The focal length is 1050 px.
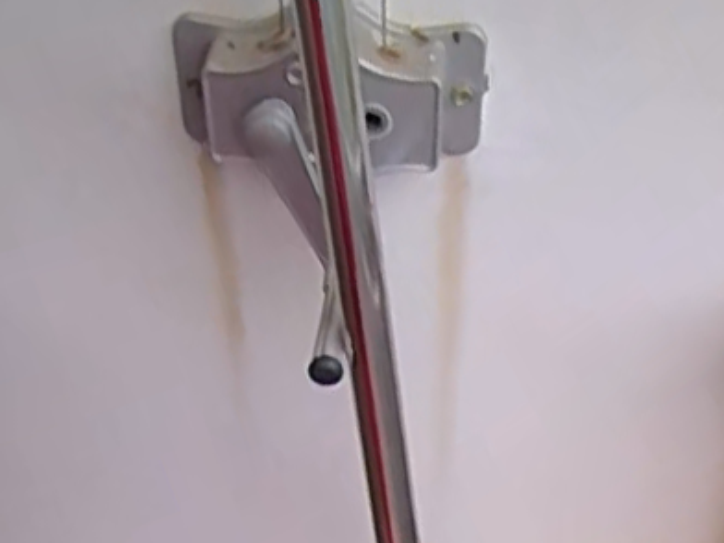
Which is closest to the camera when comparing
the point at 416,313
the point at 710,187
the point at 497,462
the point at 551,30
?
the point at 551,30

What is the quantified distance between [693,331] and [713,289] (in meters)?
0.03

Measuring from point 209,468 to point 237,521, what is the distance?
0.05 meters

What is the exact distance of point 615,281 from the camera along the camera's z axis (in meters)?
0.55

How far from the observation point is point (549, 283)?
1.807ft

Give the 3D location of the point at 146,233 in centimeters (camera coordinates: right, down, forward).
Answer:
(-11.6, -2.0, 56.8)

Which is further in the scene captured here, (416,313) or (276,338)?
(276,338)

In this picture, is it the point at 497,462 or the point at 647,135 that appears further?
the point at 497,462

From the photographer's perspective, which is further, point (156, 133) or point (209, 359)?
point (209, 359)

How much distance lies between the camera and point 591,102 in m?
0.48

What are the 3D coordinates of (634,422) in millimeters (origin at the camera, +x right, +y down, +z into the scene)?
(156, 86, 596)

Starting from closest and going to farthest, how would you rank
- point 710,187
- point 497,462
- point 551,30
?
point 551,30 < point 710,187 < point 497,462

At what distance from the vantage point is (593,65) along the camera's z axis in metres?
0.47

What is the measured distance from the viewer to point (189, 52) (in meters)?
0.45

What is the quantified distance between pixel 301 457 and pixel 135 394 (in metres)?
0.12

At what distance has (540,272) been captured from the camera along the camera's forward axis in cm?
54.7

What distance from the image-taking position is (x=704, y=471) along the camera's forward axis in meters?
0.60

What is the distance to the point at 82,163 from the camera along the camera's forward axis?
1.689 feet

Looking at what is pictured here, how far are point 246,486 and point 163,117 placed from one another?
1.063 feet

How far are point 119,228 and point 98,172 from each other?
47 mm

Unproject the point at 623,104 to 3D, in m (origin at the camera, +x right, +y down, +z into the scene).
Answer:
(0.122, -0.078, 0.487)

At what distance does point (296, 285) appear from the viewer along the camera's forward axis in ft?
2.04

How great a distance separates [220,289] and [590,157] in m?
0.23
